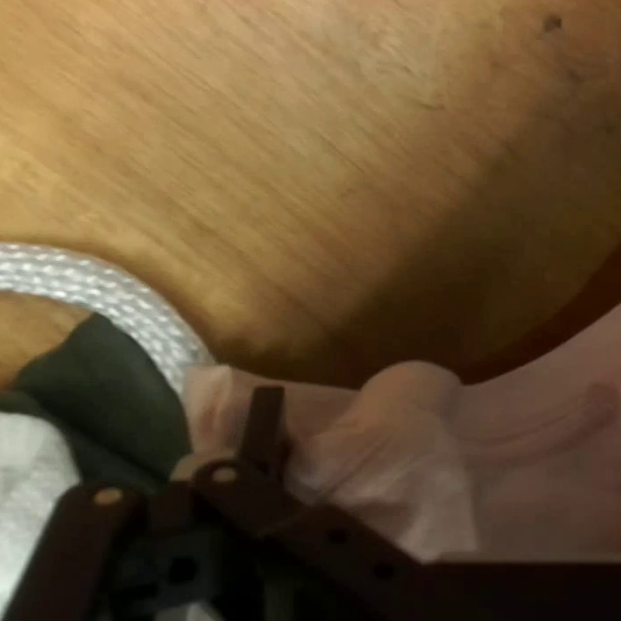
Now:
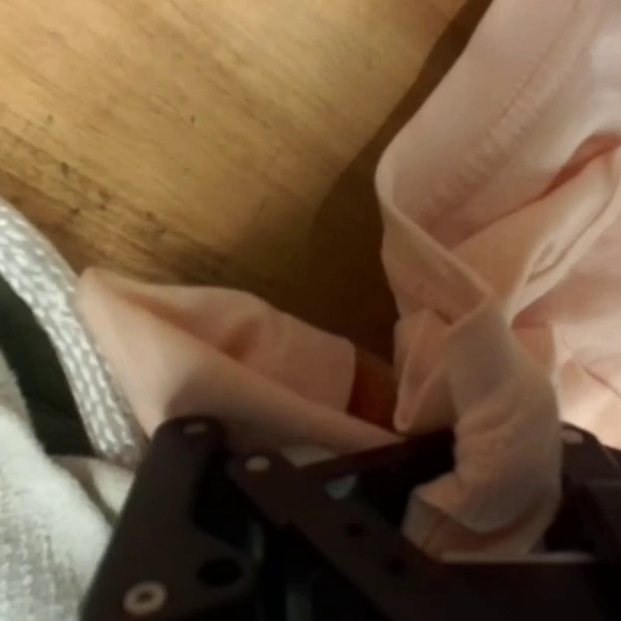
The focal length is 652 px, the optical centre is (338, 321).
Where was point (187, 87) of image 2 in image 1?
[24, 339]
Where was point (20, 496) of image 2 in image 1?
out of view
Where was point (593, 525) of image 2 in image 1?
on the gripper
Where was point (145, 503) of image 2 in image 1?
on the gripper
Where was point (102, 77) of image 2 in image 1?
out of view
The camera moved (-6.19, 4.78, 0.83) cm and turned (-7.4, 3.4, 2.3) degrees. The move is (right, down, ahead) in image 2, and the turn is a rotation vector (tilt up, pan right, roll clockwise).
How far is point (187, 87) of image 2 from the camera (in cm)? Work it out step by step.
Match in image 1: (24, 339)
Lens distortion: small
Corrected for the turn = (24, 339) rotated by (7.4, -3.4, -2.3) degrees = (-27, 268)
Shift in x = -27 − 187 = -214 px
Pixels from centre = -27 − 338 = -365 px
Depth = (focal length × move right − pixels from centre × move ahead) / shift = (652 × (-6.19) − (-365) × 0.83) / (-214) = (-4035.88 − (-302.95)) / (-214) = -3732.93 / (-214) = 17.4 cm
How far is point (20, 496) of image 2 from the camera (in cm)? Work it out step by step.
Match in image 1: out of view, so can't triangulate
Depth by eye ≈ 15.2 cm
